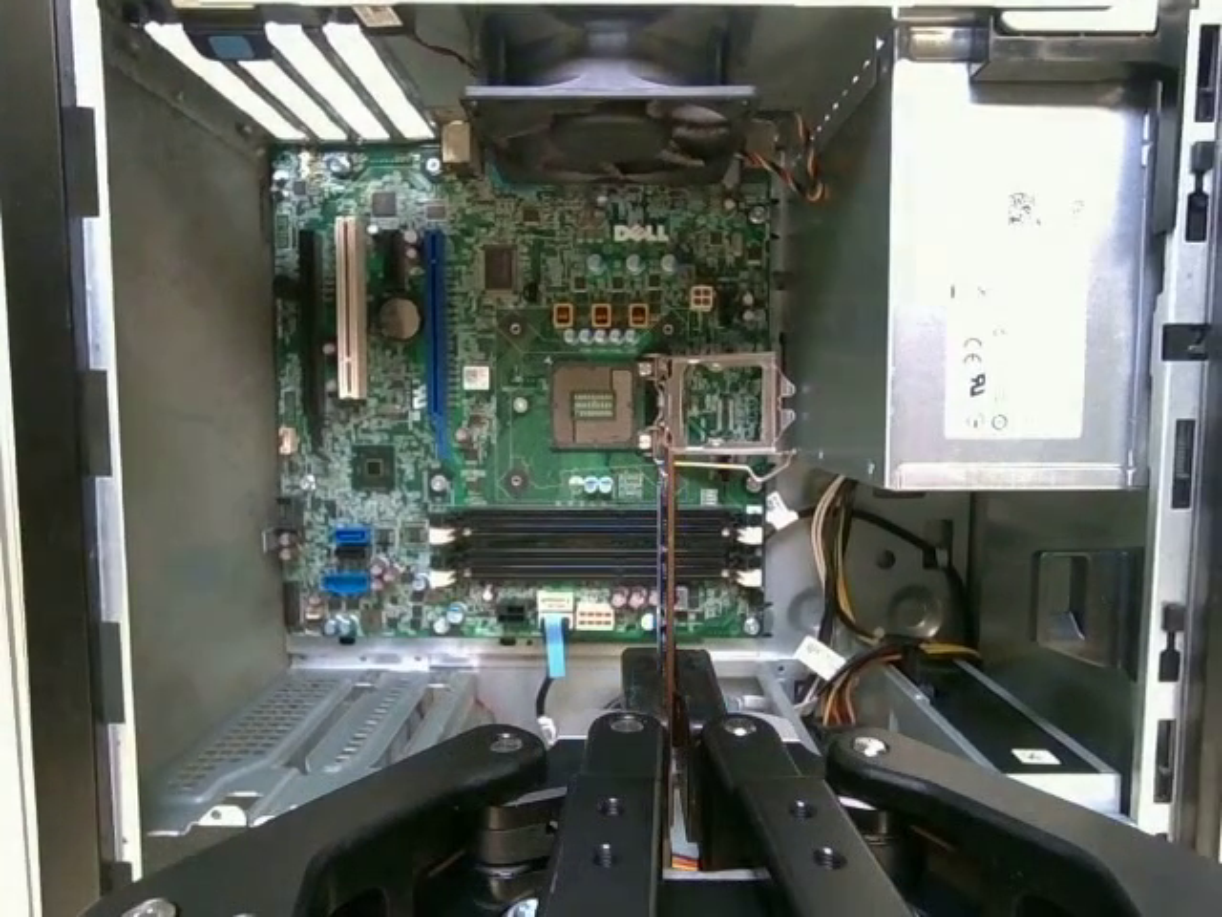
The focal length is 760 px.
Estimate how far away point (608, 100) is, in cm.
23.0
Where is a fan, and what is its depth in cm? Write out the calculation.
Position in the image: (596, 94)
Edge pixels: (466, 97), (753, 97)
Apparent span = 753 − 466 = 287 px
Physical span ≈ 8.7 cm
Distance from the camera = focal length × physical span / apparent span = 760 × 8.7 / 287 = 23.0 cm
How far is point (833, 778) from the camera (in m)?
0.105
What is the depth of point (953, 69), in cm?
22.3
